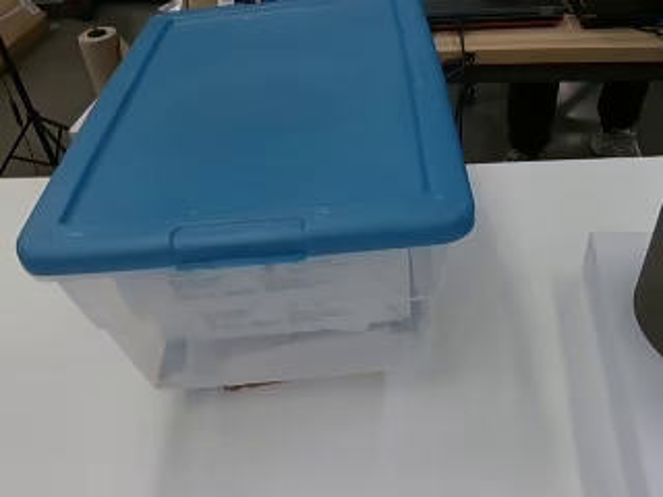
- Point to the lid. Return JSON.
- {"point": [270, 125]}
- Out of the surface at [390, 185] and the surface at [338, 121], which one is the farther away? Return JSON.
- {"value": "surface at [338, 121]"}
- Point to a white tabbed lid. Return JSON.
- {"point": null}
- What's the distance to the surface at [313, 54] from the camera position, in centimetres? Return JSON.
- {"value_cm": 60.3}
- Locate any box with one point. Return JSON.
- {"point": [280, 311]}
